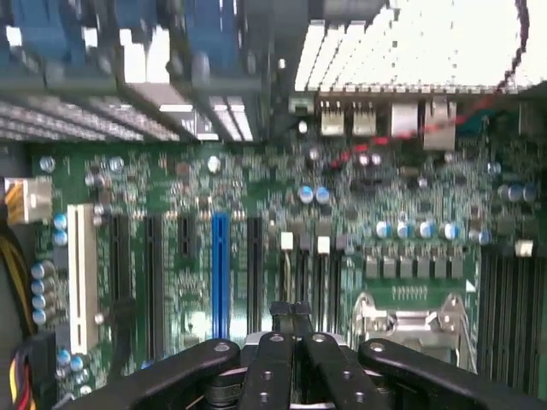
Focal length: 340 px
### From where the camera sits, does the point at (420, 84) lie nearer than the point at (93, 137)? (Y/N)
Y

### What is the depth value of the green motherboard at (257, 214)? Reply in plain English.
Close to 20.6 cm.

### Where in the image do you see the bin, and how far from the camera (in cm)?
I can't spot any bin.

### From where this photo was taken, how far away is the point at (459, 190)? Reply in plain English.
Somewhere near 20.7 cm.

